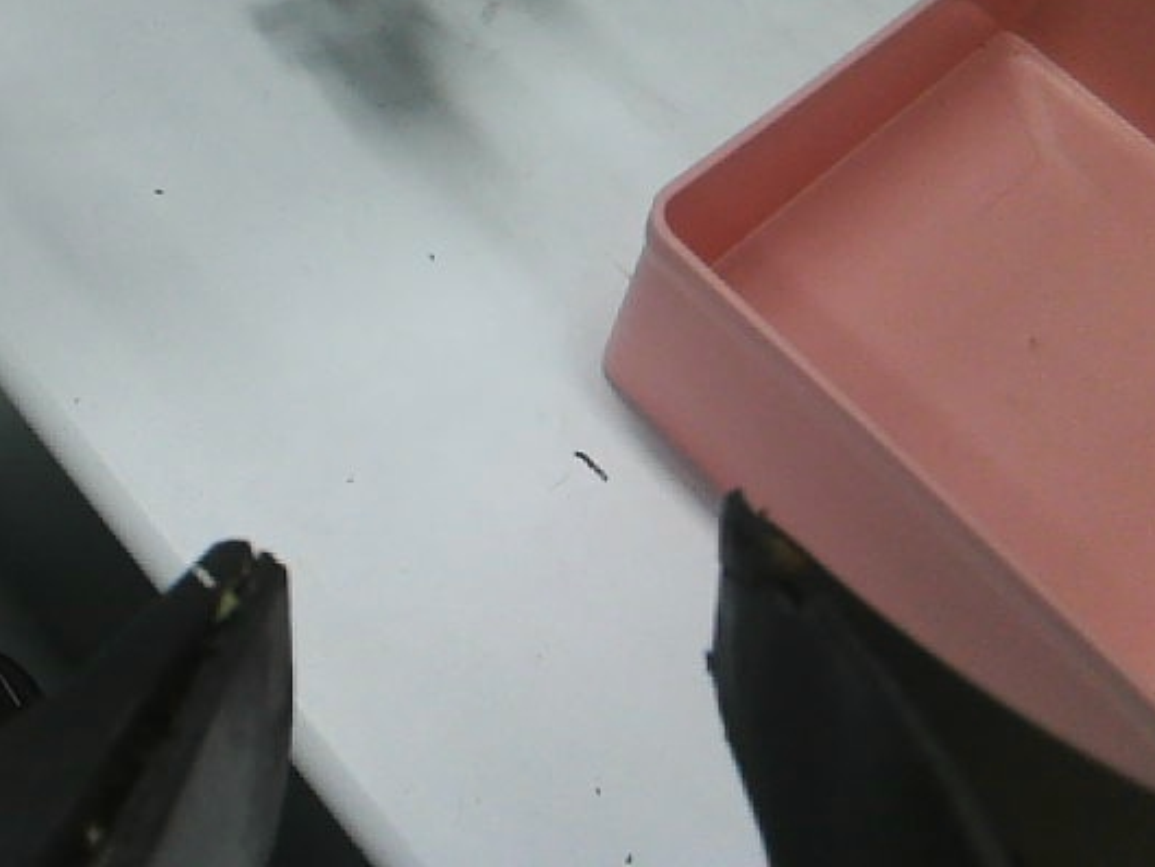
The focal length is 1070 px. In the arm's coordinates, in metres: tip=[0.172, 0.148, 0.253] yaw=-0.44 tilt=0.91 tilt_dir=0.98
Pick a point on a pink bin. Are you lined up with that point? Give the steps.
Pink bin: pixel (902, 315)
Spot straight below the gripper: (356, 835)
Gap right in the picture ≈ 0.211 m
Gap up in the picture ≈ 0.189 m
Picture right, in the arm's axes = (cos(yaw), sin(yaw)) = (cos(-0.44), sin(-0.44)) = (0.905, -0.426)
Picture up, in the arm's axes = (-sin(yaw), cos(yaw)) = (0.426, 0.905)
Move = gap right · picture right + gap up · picture up = 0.211 · (0.905, -0.426) + 0.189 · (0.426, 0.905) = (0.271, 0.081) m
Target = tip + move = (0.172, 0.148) + (0.271, 0.081) = (0.443, 0.229) m
Distance to move = √(0.271² + 0.081²) = 0.283 m
Lined up (within 0.02 m)? 0.283 ≥ 0.02, so no
